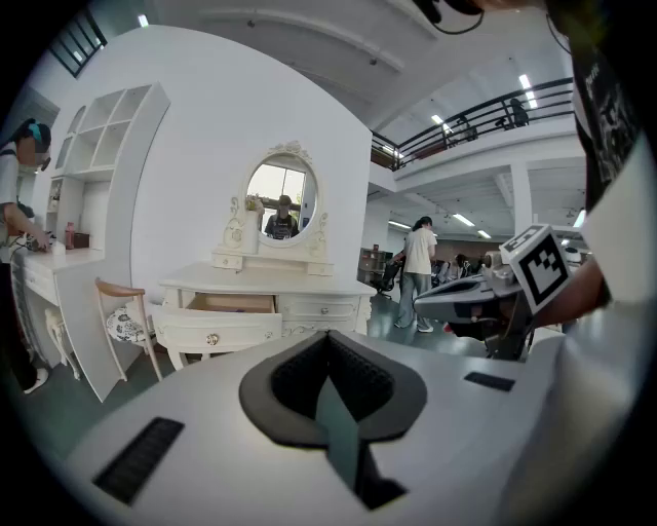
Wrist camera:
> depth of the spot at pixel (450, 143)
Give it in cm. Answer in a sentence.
From where the picture was taken, the spot at pixel (450, 143) is about 200.1 centimetres away.
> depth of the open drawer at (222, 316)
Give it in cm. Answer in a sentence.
From where the picture was taken, the open drawer at (222, 316) is about 37.1 centimetres away.
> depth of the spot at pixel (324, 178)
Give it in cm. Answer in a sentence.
From where the picture was taken, the spot at pixel (324, 178) is about 100.9 centimetres away.
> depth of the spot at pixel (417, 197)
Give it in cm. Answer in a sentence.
From where the picture was taken, the spot at pixel (417, 197) is about 357.0 centimetres away.
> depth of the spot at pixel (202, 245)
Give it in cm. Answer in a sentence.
From where the picture was taken, the spot at pixel (202, 245) is about 80.2 centimetres away.
